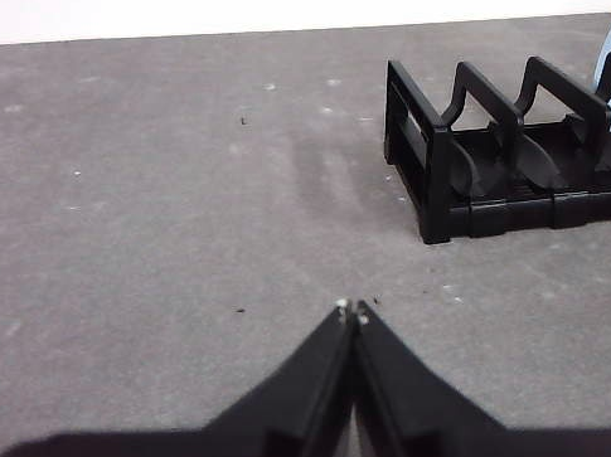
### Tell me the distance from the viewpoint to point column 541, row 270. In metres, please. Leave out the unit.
0.33

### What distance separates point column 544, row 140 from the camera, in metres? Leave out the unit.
0.43

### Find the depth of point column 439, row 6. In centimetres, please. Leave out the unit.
78

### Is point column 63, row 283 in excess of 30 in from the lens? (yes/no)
no

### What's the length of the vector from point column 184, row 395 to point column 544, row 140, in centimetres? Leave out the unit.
33

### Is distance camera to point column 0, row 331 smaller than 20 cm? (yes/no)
no

